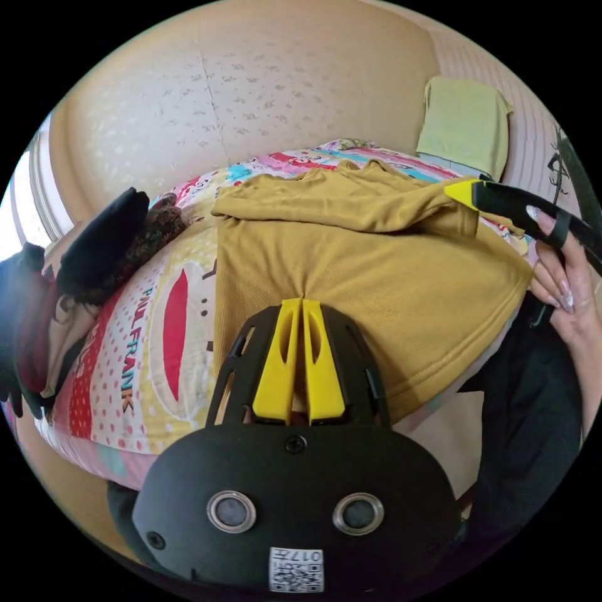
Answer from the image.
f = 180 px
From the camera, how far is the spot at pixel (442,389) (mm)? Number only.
97
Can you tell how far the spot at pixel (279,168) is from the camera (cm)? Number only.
69.8
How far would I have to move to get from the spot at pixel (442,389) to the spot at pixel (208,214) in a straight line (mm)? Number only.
504
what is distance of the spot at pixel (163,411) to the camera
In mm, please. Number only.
104
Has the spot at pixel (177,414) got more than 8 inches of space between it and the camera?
nope
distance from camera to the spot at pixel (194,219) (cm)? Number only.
35.3
